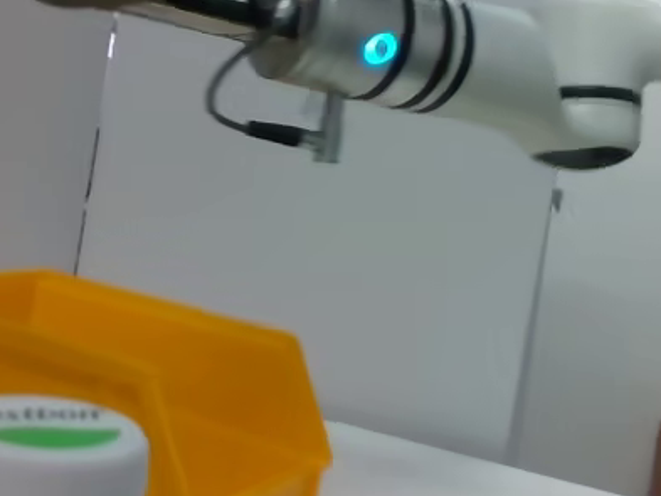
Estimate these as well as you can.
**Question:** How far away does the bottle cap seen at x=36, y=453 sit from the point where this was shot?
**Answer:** That's 0.144 metres.

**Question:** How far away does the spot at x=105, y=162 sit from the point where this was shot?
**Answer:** That's 0.932 metres.

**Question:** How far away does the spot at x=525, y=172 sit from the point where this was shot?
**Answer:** That's 0.864 metres.

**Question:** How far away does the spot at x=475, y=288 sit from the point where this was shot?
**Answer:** That's 0.878 metres.

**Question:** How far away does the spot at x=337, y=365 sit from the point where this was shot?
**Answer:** That's 0.903 metres.

